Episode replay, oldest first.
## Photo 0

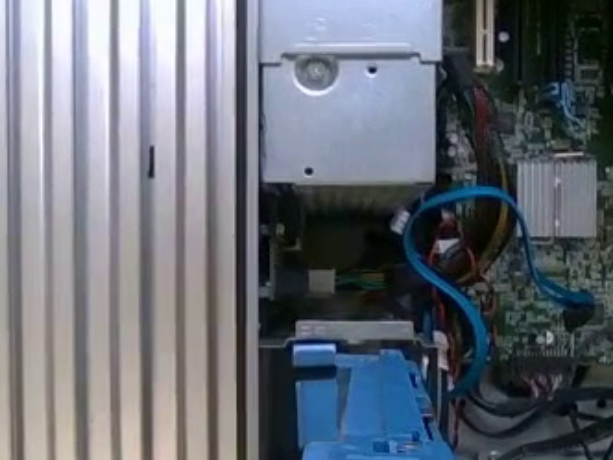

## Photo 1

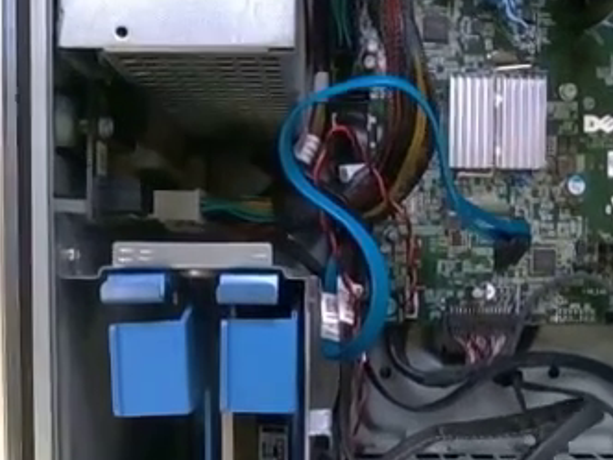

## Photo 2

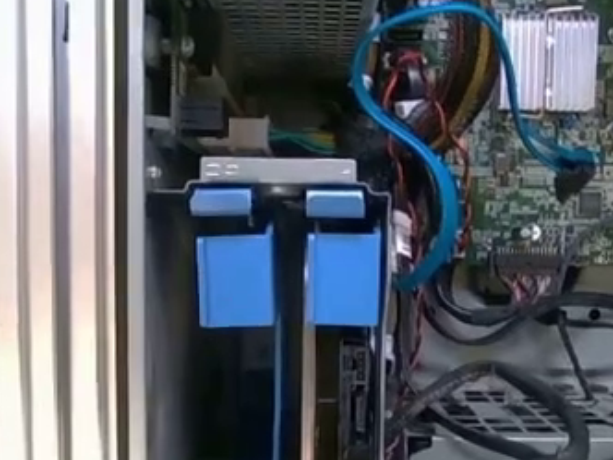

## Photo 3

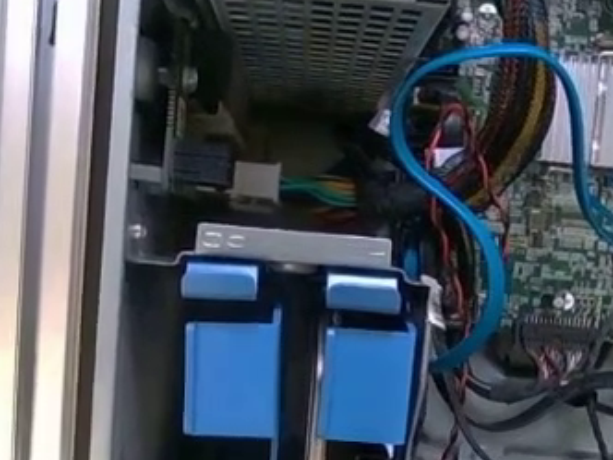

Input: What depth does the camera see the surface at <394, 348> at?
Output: Roughly 163 millimeters from the viewpoint.
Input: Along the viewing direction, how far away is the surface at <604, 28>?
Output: Looks like 304 millimeters.
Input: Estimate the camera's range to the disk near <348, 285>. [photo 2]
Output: Roughly 208 millimeters from the viewpoint.
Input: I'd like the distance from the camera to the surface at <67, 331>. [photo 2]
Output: 357 millimeters.
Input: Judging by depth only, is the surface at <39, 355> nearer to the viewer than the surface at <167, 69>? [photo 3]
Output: nope
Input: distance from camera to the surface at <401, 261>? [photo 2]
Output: It's roughly 279 millimeters from the lens.
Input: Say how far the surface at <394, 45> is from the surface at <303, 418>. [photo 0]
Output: Straight line: 139 millimeters.
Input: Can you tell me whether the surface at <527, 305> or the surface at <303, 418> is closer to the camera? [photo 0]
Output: That's the surface at <303, 418>.
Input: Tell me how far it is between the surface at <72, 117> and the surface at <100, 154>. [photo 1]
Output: About 15 millimeters apart.
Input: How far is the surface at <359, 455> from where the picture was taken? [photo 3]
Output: About 168 millimeters.
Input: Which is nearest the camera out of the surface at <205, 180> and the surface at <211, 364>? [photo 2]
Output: It's the surface at <205, 180>.
